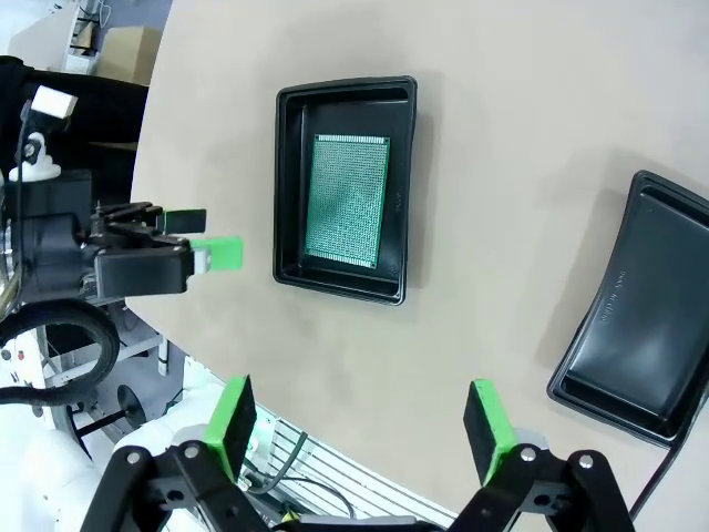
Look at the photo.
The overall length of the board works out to 0.121 m.
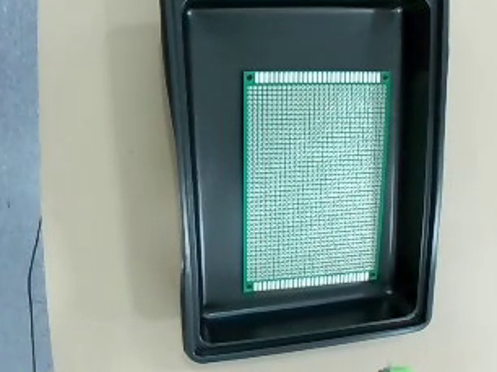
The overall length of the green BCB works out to 0.119 m.
